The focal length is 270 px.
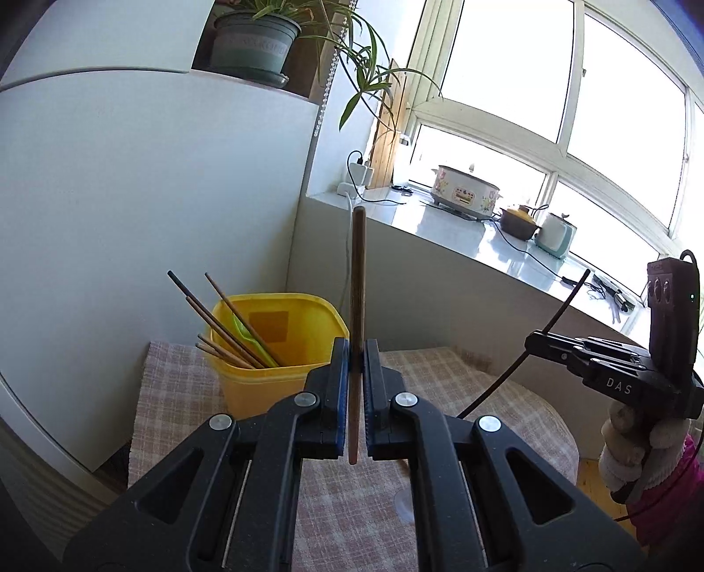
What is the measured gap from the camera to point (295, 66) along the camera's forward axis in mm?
418

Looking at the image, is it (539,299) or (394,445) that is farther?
(539,299)

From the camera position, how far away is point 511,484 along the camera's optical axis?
0.04m

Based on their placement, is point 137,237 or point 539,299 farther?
point 539,299

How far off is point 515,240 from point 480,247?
0.39 metres

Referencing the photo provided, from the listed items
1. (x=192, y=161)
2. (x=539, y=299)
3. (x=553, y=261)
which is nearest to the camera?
(x=192, y=161)

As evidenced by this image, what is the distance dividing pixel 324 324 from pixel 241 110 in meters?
0.31

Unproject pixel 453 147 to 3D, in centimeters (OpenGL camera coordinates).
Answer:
(45.1, 58.1, -105.1)

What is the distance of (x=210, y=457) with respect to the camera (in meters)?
0.05

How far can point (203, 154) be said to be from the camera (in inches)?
11.21

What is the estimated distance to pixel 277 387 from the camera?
220 millimetres

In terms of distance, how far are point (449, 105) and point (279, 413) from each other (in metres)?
1.25

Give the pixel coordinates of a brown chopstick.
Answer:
(357, 282)

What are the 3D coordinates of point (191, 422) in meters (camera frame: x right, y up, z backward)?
(-0.195, -0.175, -0.254)

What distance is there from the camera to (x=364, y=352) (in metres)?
0.11

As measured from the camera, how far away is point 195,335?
403 mm

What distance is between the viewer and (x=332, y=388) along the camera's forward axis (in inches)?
3.33

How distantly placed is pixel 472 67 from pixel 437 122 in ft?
1.12
